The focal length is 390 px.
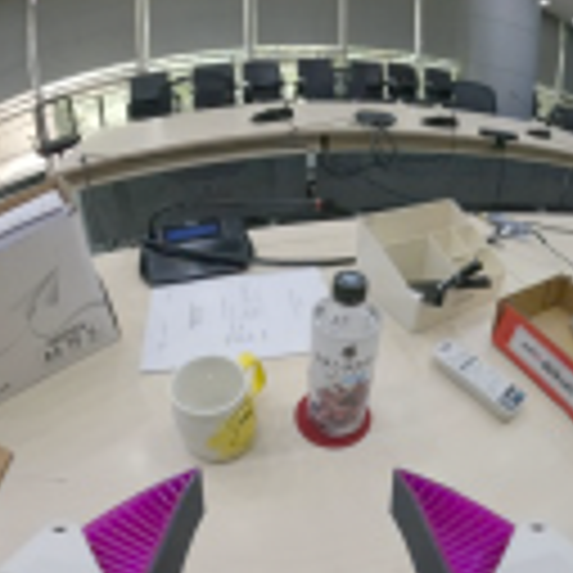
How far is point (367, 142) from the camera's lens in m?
1.827

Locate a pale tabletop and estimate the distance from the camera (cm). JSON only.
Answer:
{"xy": [291, 548], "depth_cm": 31.4}

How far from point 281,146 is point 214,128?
0.388 m

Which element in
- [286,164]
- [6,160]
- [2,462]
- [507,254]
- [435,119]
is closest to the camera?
[2,462]

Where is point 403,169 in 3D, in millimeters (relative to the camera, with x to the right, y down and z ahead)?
(731, -757, 2350)

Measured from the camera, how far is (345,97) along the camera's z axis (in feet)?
16.309

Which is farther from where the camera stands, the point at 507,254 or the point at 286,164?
the point at 286,164

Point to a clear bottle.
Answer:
(340, 354)

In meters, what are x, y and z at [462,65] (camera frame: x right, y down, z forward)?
(2.085, -2.768, 3.888)

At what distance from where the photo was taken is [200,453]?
1.268 feet

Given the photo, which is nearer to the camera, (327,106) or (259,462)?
(259,462)

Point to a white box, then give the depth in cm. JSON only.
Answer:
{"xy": [6, 300], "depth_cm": 41.1}

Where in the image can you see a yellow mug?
[214, 403]

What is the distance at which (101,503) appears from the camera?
34.7 cm

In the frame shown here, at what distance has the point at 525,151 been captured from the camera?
195.5cm

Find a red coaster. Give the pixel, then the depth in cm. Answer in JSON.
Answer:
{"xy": [340, 444], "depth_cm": 41.2}

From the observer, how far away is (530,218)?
0.958 metres

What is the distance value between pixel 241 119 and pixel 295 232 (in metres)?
1.460

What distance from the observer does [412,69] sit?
5.091 metres

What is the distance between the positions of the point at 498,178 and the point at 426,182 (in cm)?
66.5

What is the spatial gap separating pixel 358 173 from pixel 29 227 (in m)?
2.146

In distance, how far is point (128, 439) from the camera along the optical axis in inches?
16.47
